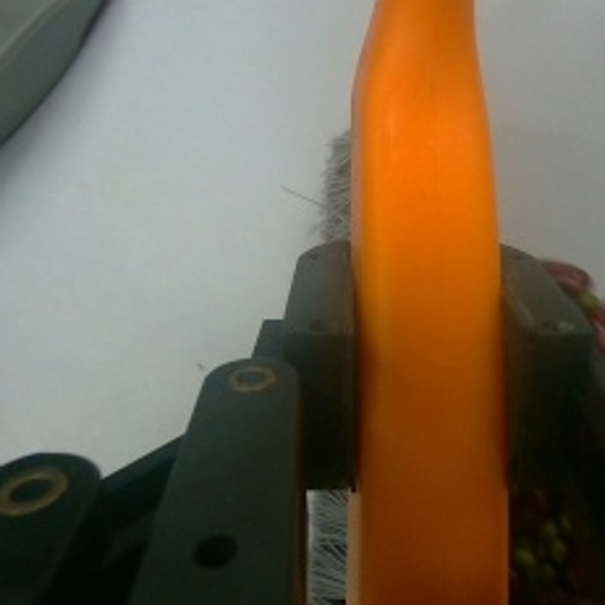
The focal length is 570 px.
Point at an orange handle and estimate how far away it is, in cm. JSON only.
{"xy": [428, 517], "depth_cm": 7.9}
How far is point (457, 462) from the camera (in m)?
0.080
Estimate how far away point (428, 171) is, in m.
0.077
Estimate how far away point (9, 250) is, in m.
0.194
